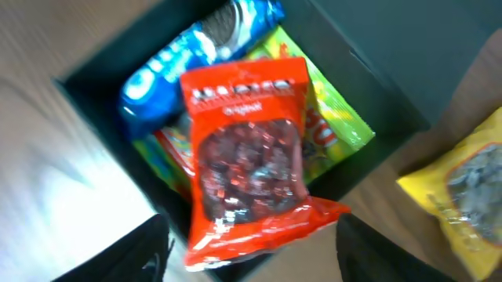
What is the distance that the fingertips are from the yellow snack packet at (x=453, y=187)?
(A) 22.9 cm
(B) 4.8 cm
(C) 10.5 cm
A
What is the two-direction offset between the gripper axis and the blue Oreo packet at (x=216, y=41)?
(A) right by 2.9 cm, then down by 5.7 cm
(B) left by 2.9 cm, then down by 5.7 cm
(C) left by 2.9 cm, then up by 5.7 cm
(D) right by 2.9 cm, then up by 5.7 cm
C
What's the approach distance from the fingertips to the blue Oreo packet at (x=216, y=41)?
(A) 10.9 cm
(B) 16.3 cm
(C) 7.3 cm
B
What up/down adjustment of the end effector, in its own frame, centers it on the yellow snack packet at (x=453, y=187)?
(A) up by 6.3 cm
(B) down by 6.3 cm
B
